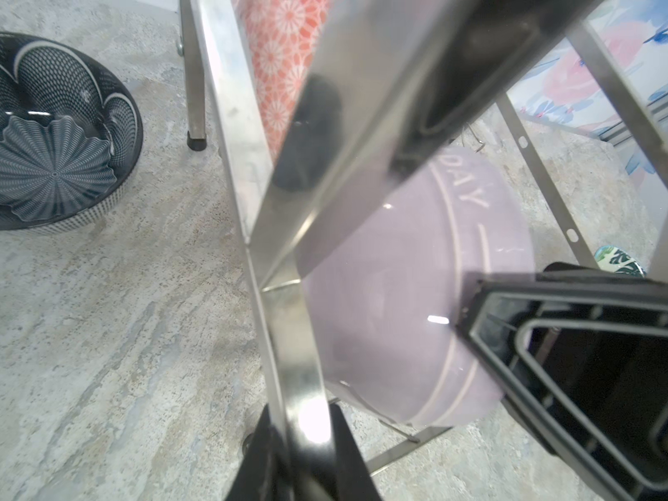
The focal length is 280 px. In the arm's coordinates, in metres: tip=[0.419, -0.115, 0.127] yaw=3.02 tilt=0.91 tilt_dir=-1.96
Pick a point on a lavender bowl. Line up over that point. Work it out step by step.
Lavender bowl: at (388, 312)
Where the gripper would land: (304, 419)
Error right in the picture ≈ 0.016 m
Error up in the picture ≈ 0.028 m
Picture right, in the arm's axes = (cos(yaw), sin(yaw)) = (cos(3.02), sin(3.02)) = (-0.993, 0.121)
Picture up, in the arm's axes = (-sin(yaw), cos(yaw)) = (-0.121, -0.993)
Move = error right · picture right + error up · picture up = 0.016 · (-0.993, 0.121) + 0.028 · (-0.121, -0.993) = (-0.019, -0.026) m
New position = tip + move = (0.419, -0.115) + (-0.019, -0.026) = (0.400, -0.141) m
Distance to move = √((-0.019)² + (-0.026)²) = 0.032 m
Lined up before the move (within 0.02 m)? 0.032 ≥ 0.02, so no
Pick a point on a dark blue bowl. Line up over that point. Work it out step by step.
Dark blue bowl: at (25, 130)
Where the gripper would land: (304, 419)
Error right in the picture ≈ -0.161 m
Error up in the picture ≈ 0.154 m
Picture right, in the arm's axes = (cos(yaw), sin(yaw)) = (cos(3.02), sin(3.02)) = (-0.993, 0.121)
Picture up, in the arm's axes = (-sin(yaw), cos(yaw)) = (-0.121, -0.993)
Move = error right · picture right + error up · picture up = -0.161 · (-0.993, 0.121) + 0.154 · (-0.121, -0.993) = (0.141, -0.172) m
New position = tip + move = (0.419, -0.115) + (0.141, -0.172) = (0.560, -0.287) m
Distance to move = √(0.141² + (-0.172)²) = 0.222 m
Lined up before the move (within 0.02 m)? 0.222 ≥ 0.02, so no
